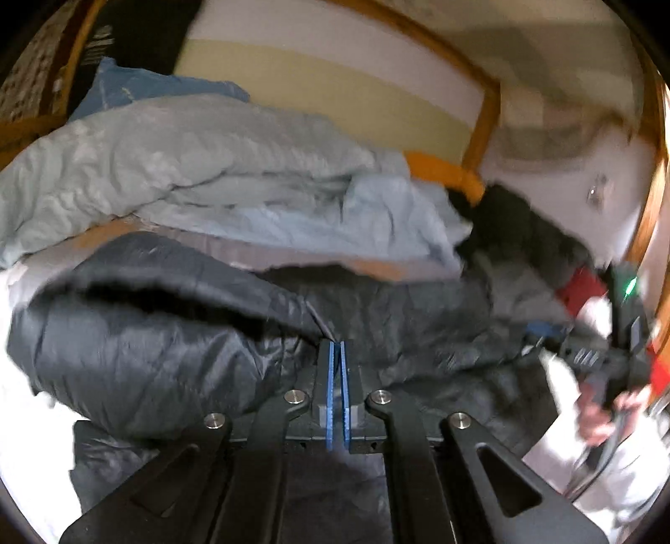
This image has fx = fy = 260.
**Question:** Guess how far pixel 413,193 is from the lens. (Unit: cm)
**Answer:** 66 centimeters

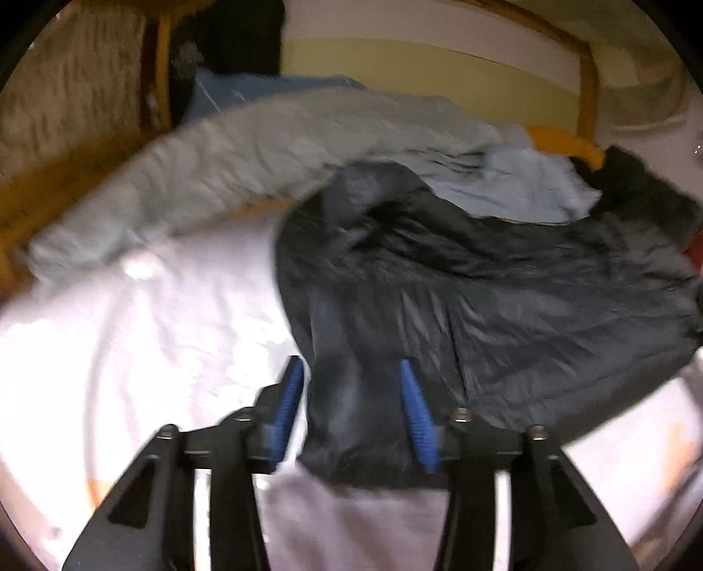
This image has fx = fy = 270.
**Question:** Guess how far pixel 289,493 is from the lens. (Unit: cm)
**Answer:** 13 centimeters

